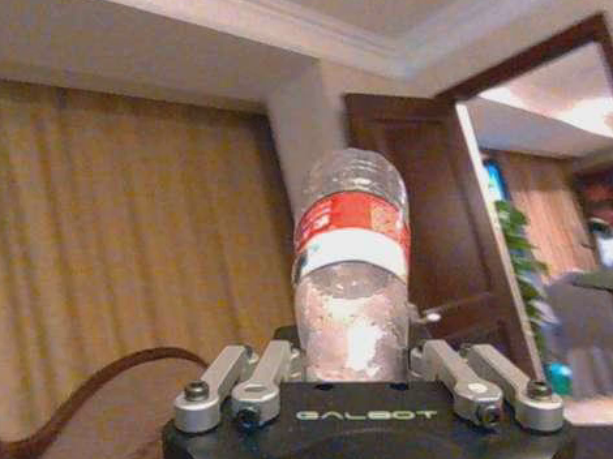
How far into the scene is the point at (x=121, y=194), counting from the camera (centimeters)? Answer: The camera is 210.2cm from the point at (x=121, y=194).
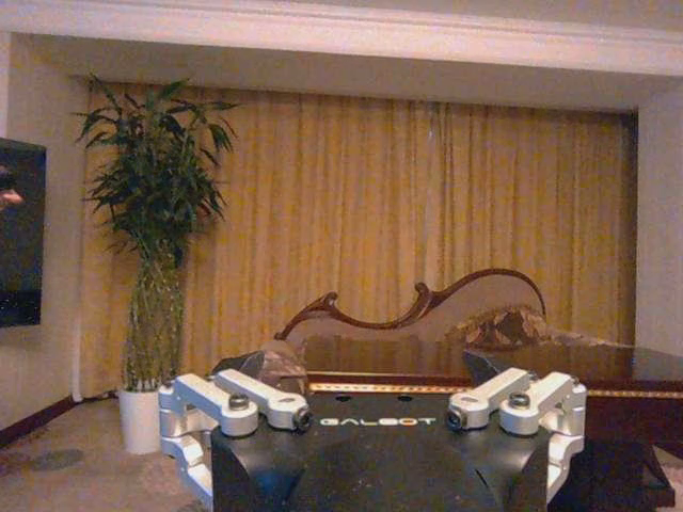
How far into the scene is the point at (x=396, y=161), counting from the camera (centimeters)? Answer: The camera is 316.5cm from the point at (x=396, y=161).
